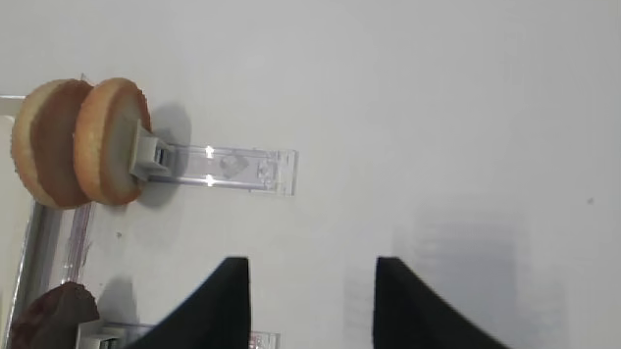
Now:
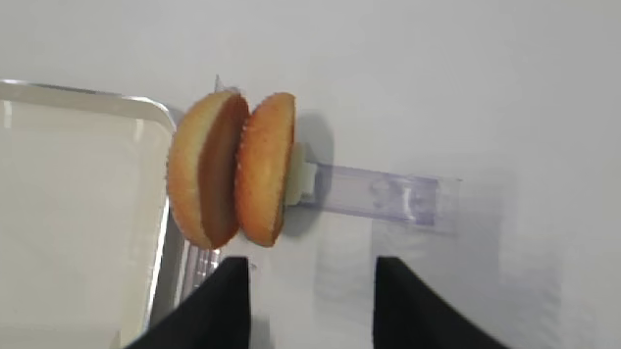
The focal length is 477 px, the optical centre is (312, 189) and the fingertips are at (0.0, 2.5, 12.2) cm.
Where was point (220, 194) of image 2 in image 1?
[59, 160]
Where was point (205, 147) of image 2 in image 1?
[37, 118]
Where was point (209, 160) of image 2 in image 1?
[44, 129]
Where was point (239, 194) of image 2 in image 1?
[74, 158]
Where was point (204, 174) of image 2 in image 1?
[38, 140]
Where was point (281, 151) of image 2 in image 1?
[100, 117]
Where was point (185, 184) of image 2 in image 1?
[21, 147]
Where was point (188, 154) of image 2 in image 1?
[23, 123]
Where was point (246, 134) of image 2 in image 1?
[80, 109]
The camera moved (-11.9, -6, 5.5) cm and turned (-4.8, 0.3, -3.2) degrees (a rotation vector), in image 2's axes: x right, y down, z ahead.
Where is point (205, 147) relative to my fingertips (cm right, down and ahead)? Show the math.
Same point in image 1: (37, 118)
Lens distortion: small
Without the rotation = (37, 118) rotated by (4.8, -0.3, 3.2) degrees = (34, 61)
Parallax in x = 34 − 205 = -171 px
Pixels from centre = 34 − 312 = -278 px
Depth = (focal length × move right − pixels from centre × move ahead) ÷ parallax = (477 × (-11.9) − (-278) × 5.5) ÷ (-171) = (-5676.3 − (-1529)) ÷ (-171) = -4147.3 ÷ (-171) = 24.3 cm
Right of the camera = (x − centre x) × depth ÷ focal length = (205 − 312) × 24.3 ÷ 477 = -5.5 cm
Down from the camera = (y − centre y) × depth ÷ focal length = (147 − 189) × 24.3 ÷ 477 = -2.1 cm
From the fingertips = (right, down, depth) − fingertips = (-5.5, -2.1, 24.3) − (0.0, 2.5, 12.2) = (-5.5, -4.6, 12.1) cm
Is that point where the fingertips would close? no
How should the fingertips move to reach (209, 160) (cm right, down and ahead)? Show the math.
Same point in image 1: (44, 129)
Lens distortion: small
Without the rotation = (44, 129) rotated by (4.8, -0.3, 3.2) degrees = (41, 72)
Parallax in x = 41 − 209 = -168 px
Pixels from centre = 41 − 312 = -271 px
Depth = (focal length × move right − pixels from centre × move ahead) ÷ parallax = (477 × (-11.9) − (-271) × 5.5) ÷ (-168) = (-5676.3 − (-1490.5)) ÷ (-168) = -4185.8 ÷ (-168) = 24.9 cm
Right of the camera = (x − centre x) × depth ÷ focal length = (209 − 312) × 24.9 ÷ 477 = -5.4 cm
Down from the camera = (y − centre y) × depth ÷ focal length = (160 − 189) × 24.9 ÷ 477 = -1.5 cm
From the fingertips = (right, down, depth) − fingertips = (-5.4, -1.5, 24.9) − (0.0, 2.5, 12.2) = (-5.4, -4.0, 12.7) cm
Is that point where the fingertips would close? no
